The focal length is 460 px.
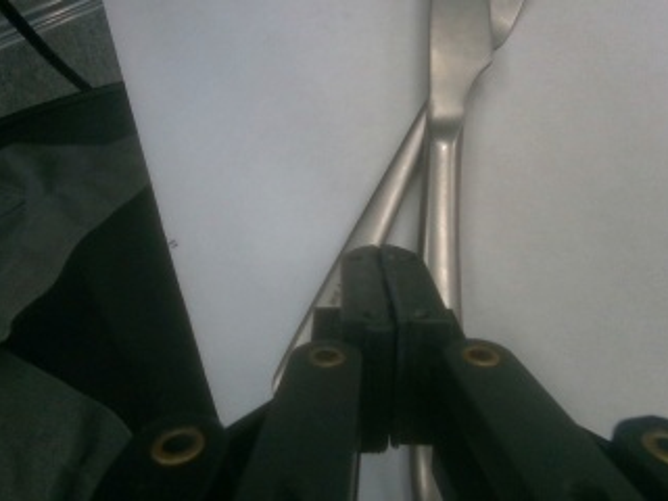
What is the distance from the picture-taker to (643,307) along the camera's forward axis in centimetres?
12.4

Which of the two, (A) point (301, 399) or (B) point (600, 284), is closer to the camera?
(A) point (301, 399)

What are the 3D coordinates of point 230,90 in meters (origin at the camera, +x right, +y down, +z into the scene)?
(-0.038, -0.058, 0.165)

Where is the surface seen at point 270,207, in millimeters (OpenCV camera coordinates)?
(-21, -14, 147)

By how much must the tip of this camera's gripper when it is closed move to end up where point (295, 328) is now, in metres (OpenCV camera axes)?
(-0.021, 0.016, 0.020)

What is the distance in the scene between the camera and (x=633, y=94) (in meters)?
0.146

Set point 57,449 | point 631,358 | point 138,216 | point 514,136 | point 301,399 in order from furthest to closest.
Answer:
point 138,216
point 57,449
point 514,136
point 631,358
point 301,399

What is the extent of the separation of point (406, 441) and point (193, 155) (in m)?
0.120

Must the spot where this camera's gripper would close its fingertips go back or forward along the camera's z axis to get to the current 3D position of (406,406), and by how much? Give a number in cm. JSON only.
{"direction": "back", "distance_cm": 3.5}

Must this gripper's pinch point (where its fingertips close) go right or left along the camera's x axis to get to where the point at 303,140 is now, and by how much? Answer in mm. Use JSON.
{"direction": "left", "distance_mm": 20}

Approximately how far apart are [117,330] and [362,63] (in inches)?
5.66

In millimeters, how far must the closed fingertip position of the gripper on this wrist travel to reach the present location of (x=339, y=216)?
37

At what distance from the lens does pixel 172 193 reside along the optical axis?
15.4cm

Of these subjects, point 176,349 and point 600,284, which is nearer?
point 600,284

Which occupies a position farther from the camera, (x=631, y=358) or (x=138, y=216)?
(x=138, y=216)

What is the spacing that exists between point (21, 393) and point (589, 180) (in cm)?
22.5

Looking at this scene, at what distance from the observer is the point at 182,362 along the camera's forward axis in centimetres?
18.0

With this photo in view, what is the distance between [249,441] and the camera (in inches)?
2.39

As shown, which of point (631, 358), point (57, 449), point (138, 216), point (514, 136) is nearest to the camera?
point (631, 358)

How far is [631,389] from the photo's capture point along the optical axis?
11.7 centimetres

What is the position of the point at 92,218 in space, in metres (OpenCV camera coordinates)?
(-0.108, -0.015, 0.204)

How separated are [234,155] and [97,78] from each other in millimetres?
1072

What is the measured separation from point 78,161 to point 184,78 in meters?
0.100

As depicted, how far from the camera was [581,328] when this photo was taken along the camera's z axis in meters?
0.124

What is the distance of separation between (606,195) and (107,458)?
0.653 ft

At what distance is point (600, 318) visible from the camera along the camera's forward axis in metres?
0.124

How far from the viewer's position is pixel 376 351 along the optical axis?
7.7 centimetres
